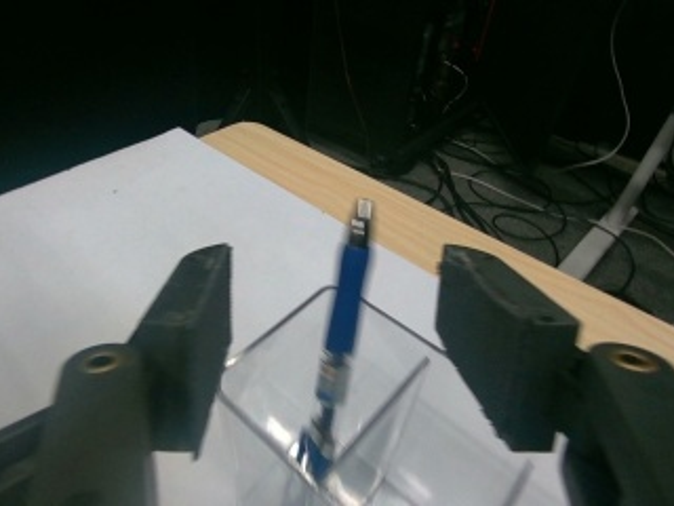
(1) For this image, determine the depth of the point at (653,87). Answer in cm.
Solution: 150.1
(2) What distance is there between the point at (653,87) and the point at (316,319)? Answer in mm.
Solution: 1739
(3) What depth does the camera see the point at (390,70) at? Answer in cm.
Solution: 142.9
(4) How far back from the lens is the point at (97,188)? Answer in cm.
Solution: 37.2
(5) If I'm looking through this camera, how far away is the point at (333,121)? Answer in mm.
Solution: 1576
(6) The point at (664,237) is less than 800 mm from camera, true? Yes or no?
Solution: no
